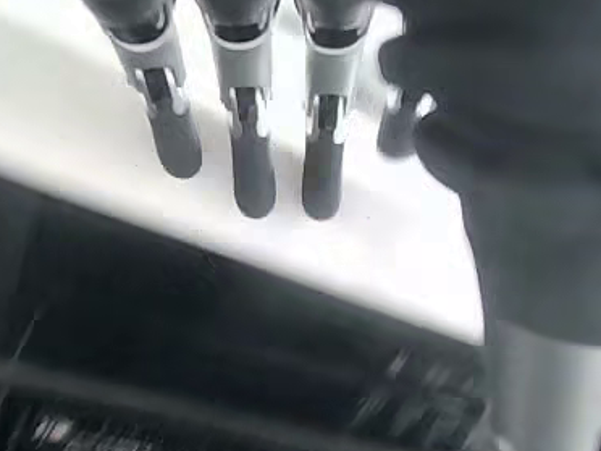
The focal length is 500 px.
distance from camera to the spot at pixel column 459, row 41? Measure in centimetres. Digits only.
7.4
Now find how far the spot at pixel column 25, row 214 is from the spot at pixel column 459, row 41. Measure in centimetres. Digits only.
16.1
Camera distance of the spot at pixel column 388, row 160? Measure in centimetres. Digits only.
18.2
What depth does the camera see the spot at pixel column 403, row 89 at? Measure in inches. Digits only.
3.6
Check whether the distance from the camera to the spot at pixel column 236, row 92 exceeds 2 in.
Yep
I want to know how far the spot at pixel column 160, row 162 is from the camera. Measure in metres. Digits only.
0.171
